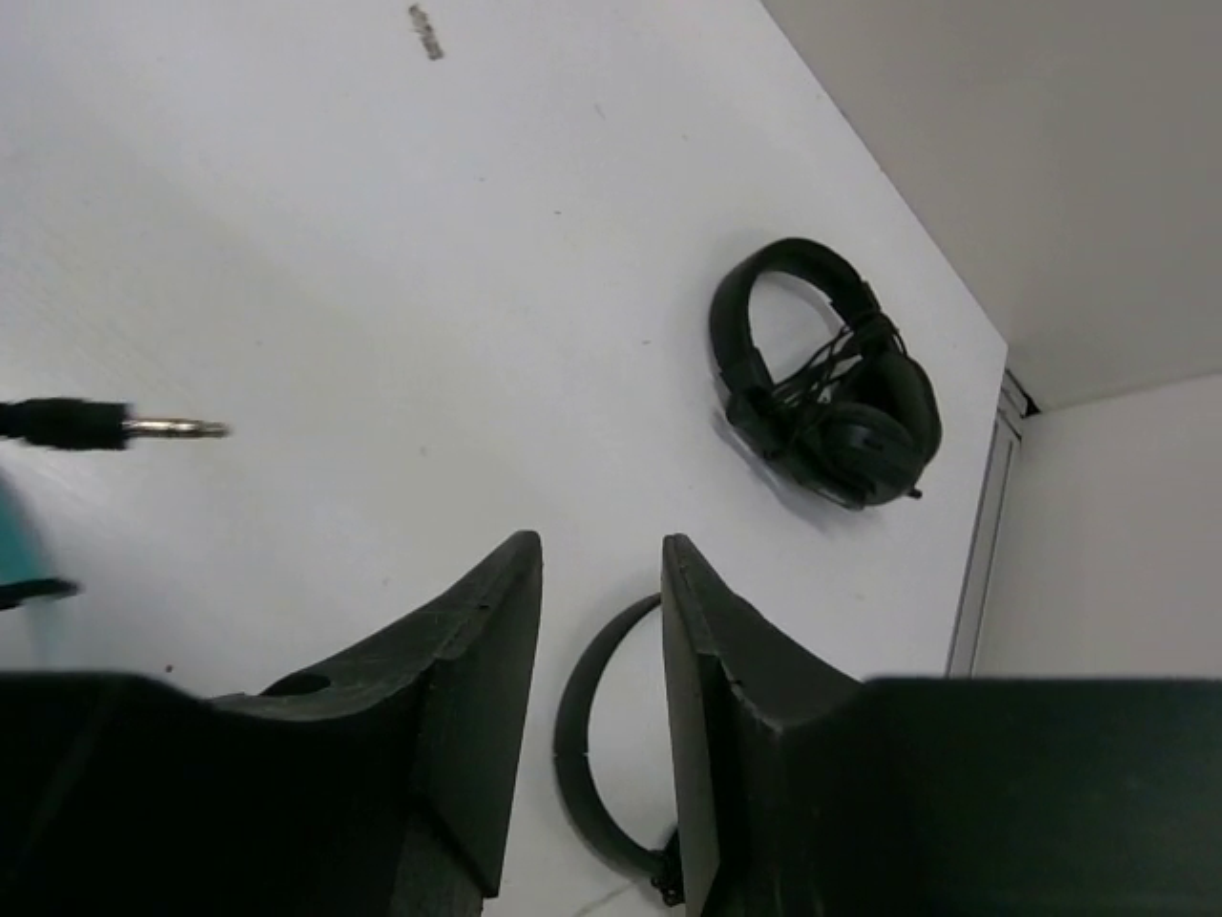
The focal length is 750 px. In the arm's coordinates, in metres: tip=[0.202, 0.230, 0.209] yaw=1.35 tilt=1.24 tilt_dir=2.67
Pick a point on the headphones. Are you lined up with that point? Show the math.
Headphones: pixel (850, 428)
Going straight down, the gripper lands at: (335, 613)
Error right in the image ≈ 0.278 m
Error up in the image ≈ 0.121 m
Image right, in the arm's axes = (cos(yaw), sin(yaw)) = (cos(1.35), sin(1.35)) = (0.219, 0.976)
Image up, in the arm's axes = (-sin(yaw), cos(yaw)) = (-0.976, 0.219)
Move = error right × image right + error up × image up = 0.278 × (0.219, 0.976) + 0.121 × (-0.976, 0.219) = (-0.057, 0.298) m
New position = tip + move = (0.202, 0.230) + (-0.057, 0.298) = (0.145, 0.528) m
Distance to move = √((-0.057)² + 0.298²) = 0.303 m
Lined up (within 0.02 m)? 0.303 ≥ 0.02, so no
